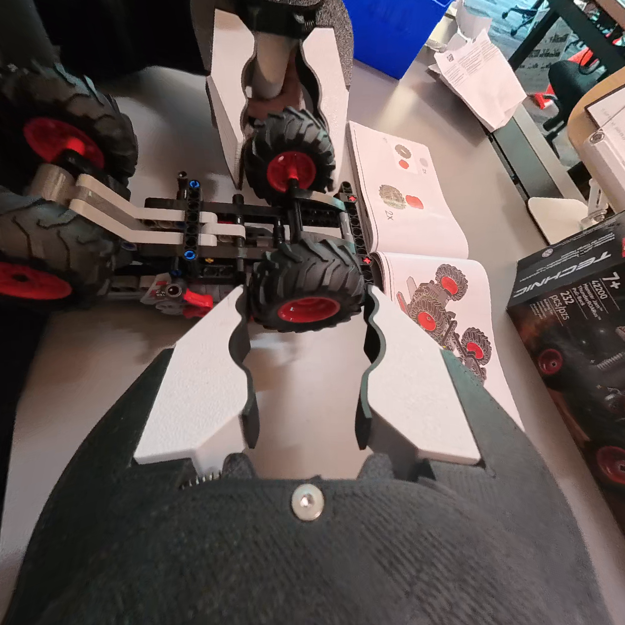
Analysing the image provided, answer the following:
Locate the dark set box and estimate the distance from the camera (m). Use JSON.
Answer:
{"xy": [581, 338], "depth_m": 0.261}

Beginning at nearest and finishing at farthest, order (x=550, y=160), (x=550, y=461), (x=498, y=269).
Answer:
(x=550, y=461) < (x=498, y=269) < (x=550, y=160)

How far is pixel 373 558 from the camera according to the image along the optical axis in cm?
4.4

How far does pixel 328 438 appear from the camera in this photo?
203 mm

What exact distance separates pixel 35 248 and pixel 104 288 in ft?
0.093

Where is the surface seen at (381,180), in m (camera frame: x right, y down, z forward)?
(0.081, -0.157, 0.326)

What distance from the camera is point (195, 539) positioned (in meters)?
0.045

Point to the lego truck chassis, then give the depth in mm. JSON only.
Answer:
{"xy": [228, 219], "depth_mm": 169}

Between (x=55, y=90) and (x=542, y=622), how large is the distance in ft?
0.710

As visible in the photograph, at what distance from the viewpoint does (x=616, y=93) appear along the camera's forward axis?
31.9 centimetres

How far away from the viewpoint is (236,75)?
167 mm

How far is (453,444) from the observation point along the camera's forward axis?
2.51 inches

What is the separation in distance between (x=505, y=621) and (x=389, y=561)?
0.016 m

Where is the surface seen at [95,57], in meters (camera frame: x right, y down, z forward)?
(-0.187, -0.220, 0.231)

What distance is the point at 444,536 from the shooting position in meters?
0.046

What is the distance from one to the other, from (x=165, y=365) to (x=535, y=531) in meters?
0.094

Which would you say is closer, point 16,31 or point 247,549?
point 247,549

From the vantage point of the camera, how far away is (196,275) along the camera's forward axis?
146 millimetres

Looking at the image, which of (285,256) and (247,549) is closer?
(247,549)

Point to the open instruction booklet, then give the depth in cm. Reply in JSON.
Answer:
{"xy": [405, 203], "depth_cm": 32.3}
